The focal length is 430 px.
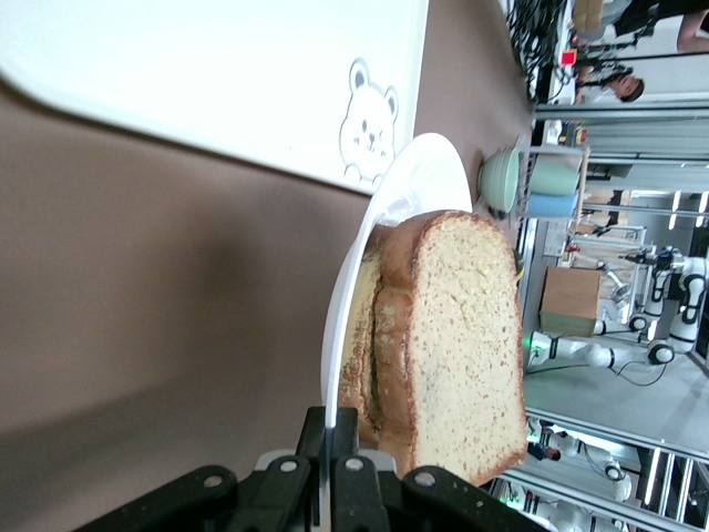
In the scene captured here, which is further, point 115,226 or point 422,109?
point 422,109

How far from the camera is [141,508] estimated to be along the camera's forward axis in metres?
0.098

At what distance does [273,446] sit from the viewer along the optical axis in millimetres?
329

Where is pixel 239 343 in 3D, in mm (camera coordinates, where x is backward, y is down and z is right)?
(-281, 47, -78)

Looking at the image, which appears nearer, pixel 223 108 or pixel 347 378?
pixel 347 378

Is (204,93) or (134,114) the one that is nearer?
(134,114)

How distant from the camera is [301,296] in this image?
338 mm

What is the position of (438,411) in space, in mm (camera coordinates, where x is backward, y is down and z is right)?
(-178, 59, 33)

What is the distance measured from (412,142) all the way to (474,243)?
0.056 m

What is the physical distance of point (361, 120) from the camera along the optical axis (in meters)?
0.378

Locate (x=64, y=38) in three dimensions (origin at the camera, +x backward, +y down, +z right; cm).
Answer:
(-16.5, -9.0, -11.3)

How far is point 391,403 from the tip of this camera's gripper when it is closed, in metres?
0.026

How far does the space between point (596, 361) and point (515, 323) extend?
256.6cm

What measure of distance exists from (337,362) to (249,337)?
16.0 centimetres

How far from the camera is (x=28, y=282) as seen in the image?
6.55 inches

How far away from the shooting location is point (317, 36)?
0.305 m

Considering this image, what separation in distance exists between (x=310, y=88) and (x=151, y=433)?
244 millimetres

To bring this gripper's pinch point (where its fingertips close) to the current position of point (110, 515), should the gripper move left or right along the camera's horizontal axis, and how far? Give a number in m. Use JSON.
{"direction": "left", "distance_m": 0.046}

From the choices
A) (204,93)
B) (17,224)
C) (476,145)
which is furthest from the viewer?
(476,145)

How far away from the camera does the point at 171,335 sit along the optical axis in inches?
9.09

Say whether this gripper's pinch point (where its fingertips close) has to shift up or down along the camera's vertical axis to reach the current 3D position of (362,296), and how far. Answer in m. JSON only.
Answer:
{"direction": "up", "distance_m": 0.052}

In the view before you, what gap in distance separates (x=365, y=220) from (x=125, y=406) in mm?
155

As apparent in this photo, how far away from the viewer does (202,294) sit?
24.7 centimetres

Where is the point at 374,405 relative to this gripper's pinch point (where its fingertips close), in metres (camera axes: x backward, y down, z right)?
(-0.007, -0.009, 0.017)

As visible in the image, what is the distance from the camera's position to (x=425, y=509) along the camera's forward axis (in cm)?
10.2

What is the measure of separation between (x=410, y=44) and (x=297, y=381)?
355mm

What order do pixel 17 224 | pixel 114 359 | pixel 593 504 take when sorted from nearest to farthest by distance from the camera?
pixel 17 224 < pixel 114 359 < pixel 593 504
